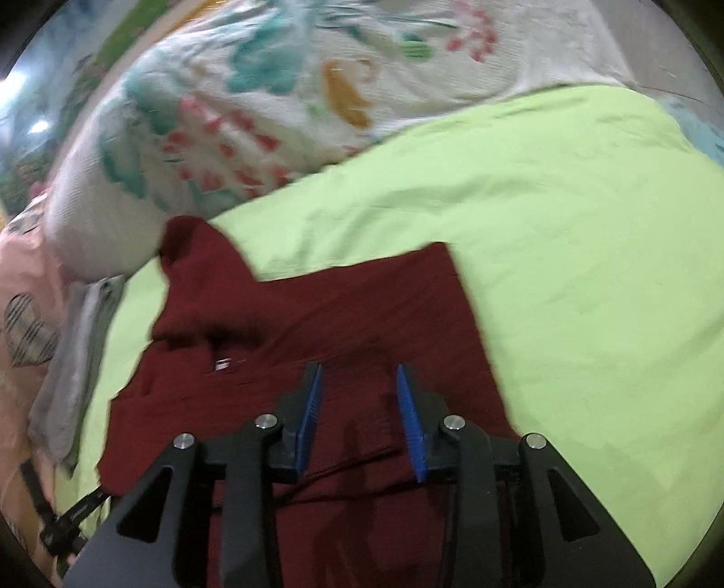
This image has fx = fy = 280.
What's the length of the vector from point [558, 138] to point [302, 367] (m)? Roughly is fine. 0.38
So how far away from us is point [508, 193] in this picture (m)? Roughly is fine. 0.22
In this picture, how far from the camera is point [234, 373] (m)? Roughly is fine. 0.24
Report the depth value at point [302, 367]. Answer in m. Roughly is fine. 0.20
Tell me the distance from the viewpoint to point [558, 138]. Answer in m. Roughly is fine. 0.23
